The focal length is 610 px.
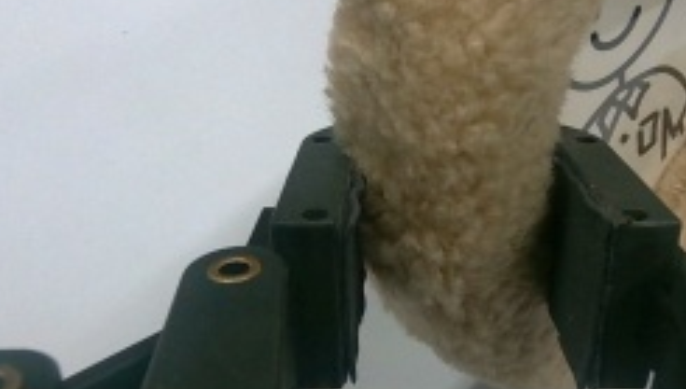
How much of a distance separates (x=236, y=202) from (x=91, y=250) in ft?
0.129

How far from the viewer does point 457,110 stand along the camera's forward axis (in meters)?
0.078

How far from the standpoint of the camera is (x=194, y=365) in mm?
61

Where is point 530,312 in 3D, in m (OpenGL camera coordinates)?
(0.030, -0.019, -0.095)

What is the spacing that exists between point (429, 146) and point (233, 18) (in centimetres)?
16.5

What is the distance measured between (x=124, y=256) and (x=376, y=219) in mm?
97

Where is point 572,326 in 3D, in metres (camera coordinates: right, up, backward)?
(0.033, -0.019, -0.084)

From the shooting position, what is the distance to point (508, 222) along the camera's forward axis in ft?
0.282

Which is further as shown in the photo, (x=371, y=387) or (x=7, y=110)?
(x=7, y=110)

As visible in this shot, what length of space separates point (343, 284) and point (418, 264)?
0.015 metres

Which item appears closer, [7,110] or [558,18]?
[558,18]

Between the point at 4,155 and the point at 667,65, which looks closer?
the point at 667,65

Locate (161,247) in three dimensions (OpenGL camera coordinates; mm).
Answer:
(-47, -14, -166)

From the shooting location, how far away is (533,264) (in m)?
0.091

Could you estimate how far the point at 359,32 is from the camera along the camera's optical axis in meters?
0.081

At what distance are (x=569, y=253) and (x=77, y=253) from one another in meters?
0.131

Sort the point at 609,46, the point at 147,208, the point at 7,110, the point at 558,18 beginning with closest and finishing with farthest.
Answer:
the point at 558,18, the point at 609,46, the point at 147,208, the point at 7,110

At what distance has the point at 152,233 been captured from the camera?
0.169 meters

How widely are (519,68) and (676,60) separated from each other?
47 millimetres

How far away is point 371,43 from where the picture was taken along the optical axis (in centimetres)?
8.0

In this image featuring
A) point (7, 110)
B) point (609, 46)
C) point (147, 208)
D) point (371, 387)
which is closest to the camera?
point (609, 46)

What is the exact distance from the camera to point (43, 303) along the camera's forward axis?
15.9cm

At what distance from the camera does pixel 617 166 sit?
8.6 centimetres
